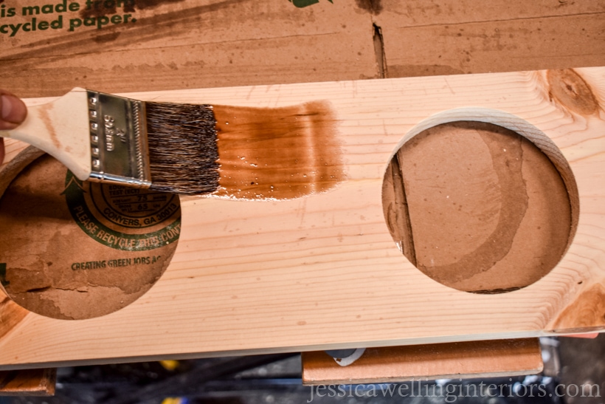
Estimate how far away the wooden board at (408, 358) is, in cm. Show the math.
Endpoints: (302, 368), (541, 356)
Actual span ≈ 17.1 cm
Span in pixels = sqrt((541 - 302)^2 + (368 - 356)^2) = 239 px
Focal length ≈ 960 px
Depth = focal length * actual span / span in pixels = 960 * 17.1 / 239 = 68.7 cm
